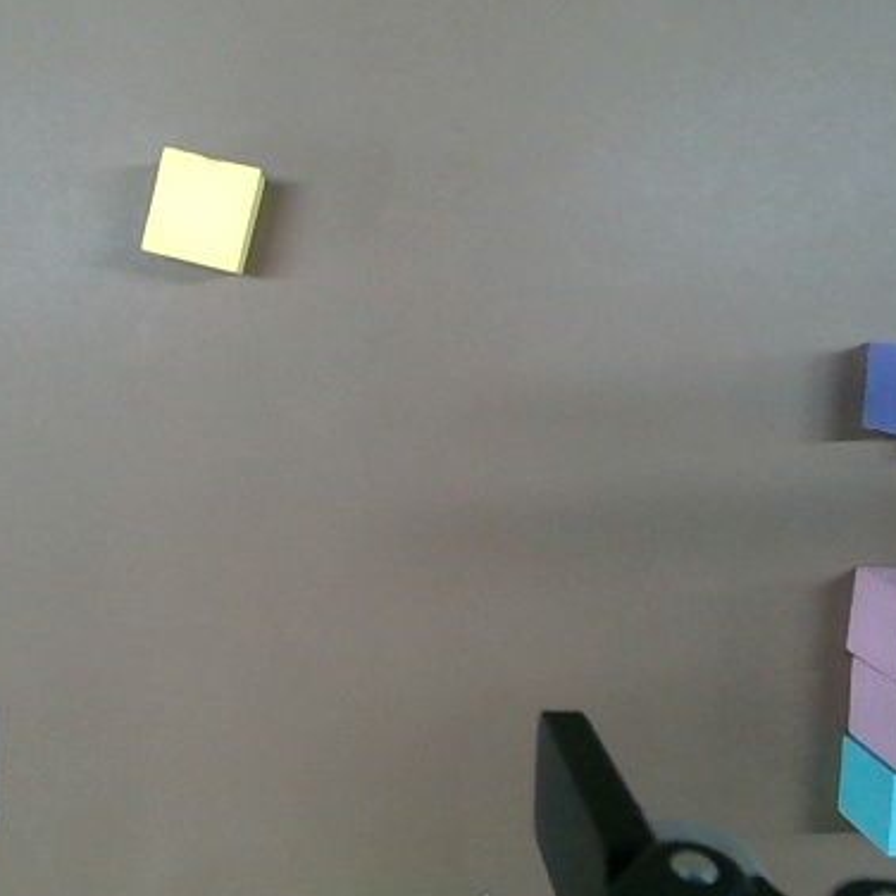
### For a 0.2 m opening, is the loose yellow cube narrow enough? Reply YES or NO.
YES

